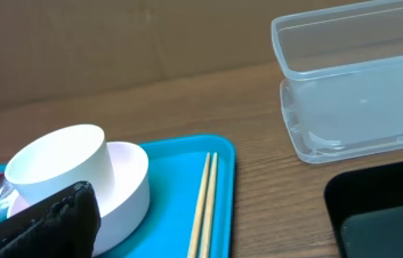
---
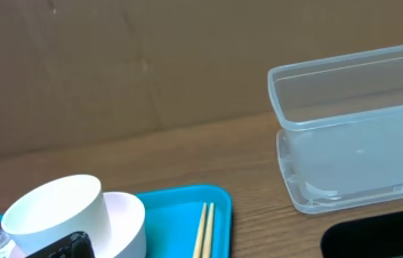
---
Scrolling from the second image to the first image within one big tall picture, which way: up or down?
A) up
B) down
B) down
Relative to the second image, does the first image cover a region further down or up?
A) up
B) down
B) down
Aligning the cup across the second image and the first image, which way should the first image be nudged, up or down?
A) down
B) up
A) down
